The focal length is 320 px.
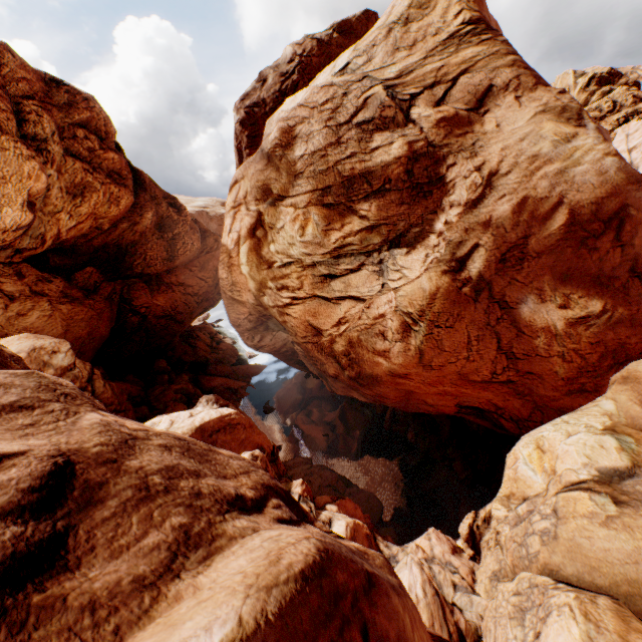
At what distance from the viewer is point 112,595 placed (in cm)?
258

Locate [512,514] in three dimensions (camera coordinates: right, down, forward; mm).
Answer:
(6804, 6876, 11430)

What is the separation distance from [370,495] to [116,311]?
30.5 meters

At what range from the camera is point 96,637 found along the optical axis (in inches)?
89.1

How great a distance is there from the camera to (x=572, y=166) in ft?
45.0

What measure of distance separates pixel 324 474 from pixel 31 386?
21.2 metres

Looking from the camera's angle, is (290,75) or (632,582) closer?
(632,582)

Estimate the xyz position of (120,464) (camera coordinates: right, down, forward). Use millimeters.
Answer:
(-2499, 1797, 4008)

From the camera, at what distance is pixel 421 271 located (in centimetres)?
1595

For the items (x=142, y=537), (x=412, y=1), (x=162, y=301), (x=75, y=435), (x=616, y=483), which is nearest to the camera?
(x=142, y=537)

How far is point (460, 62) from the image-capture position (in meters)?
18.4

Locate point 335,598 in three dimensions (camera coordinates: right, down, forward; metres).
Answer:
(0.14, 2.65, 3.06)

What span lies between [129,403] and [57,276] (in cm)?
1323

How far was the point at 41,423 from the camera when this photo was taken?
4.41 m

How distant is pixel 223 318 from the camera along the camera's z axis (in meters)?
77.5

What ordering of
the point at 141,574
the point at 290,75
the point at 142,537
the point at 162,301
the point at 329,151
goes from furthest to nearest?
the point at 290,75 > the point at 162,301 > the point at 329,151 > the point at 142,537 > the point at 141,574

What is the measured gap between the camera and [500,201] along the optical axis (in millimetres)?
14742

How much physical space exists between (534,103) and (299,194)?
42.5ft

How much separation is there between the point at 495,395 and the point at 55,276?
35.6 metres

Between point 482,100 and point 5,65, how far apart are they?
28731 millimetres

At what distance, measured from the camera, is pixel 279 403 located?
42312mm

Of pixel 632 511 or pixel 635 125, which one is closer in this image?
pixel 632 511

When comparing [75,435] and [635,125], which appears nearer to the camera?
[75,435]
